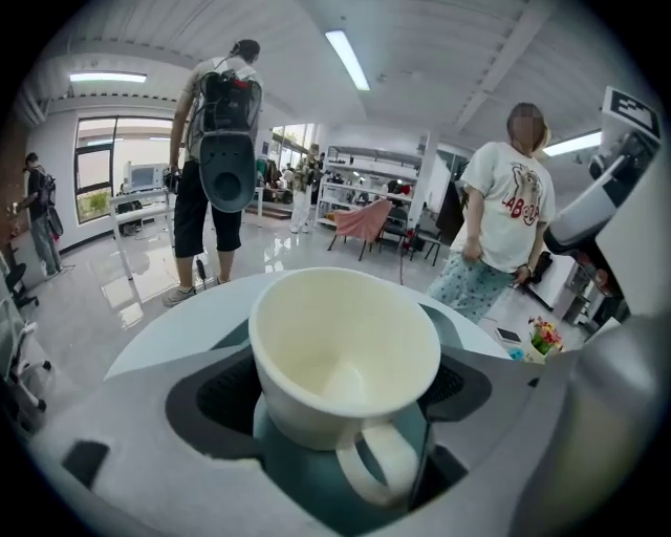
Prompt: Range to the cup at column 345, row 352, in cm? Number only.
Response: 11

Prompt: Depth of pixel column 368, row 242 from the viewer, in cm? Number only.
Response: 281

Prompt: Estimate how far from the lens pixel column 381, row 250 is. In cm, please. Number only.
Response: 273

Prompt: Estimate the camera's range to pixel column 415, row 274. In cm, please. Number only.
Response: 204

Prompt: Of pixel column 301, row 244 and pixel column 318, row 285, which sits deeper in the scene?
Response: pixel column 301, row 244

